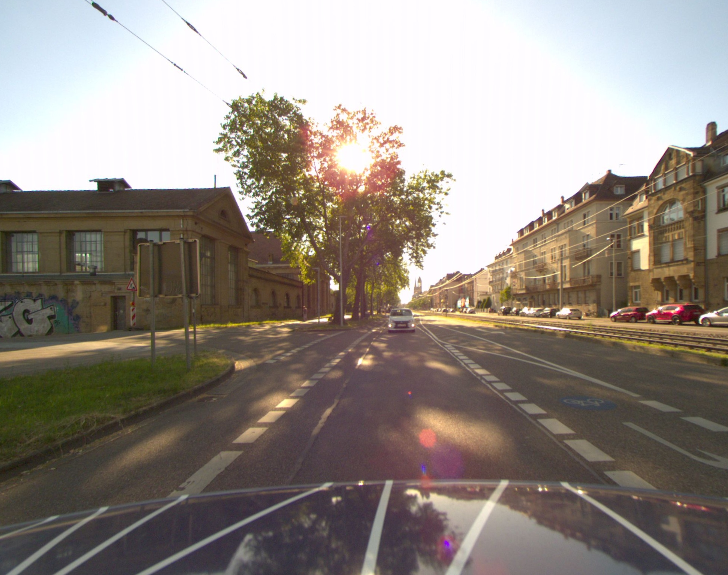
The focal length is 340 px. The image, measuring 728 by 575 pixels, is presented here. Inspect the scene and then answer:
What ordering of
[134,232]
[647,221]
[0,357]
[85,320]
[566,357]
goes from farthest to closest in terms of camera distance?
1. [647,221]
2. [134,232]
3. [85,320]
4. [0,357]
5. [566,357]

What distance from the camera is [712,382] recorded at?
5.89m

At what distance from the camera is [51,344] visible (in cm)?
1333

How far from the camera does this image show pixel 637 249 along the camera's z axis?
116 ft

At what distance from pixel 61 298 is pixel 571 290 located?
56.2m

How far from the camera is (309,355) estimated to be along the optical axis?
38.4ft

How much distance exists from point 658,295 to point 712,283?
5654mm

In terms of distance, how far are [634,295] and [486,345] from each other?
34.6 meters

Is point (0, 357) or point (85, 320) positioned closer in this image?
point (0, 357)

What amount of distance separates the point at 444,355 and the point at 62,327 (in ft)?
72.2

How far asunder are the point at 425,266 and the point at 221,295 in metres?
22.3

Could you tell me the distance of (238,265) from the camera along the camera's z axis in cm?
3251

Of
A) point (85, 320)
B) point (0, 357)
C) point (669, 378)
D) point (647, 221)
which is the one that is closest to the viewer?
point (669, 378)

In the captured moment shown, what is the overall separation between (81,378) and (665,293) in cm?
4287

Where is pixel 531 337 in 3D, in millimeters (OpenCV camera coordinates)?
(7704, 2300, 14911)

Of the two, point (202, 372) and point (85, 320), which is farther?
point (85, 320)

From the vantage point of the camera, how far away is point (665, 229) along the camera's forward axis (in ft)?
100

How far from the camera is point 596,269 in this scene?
42787 mm

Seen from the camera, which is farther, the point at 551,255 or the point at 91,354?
the point at 551,255

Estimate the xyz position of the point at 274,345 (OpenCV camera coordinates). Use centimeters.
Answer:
(-357, 243, 1414)

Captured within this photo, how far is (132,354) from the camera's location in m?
11.2

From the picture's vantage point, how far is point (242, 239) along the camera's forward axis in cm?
3218

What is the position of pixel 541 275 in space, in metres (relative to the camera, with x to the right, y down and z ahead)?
(32.43, -2.11, 59.53)
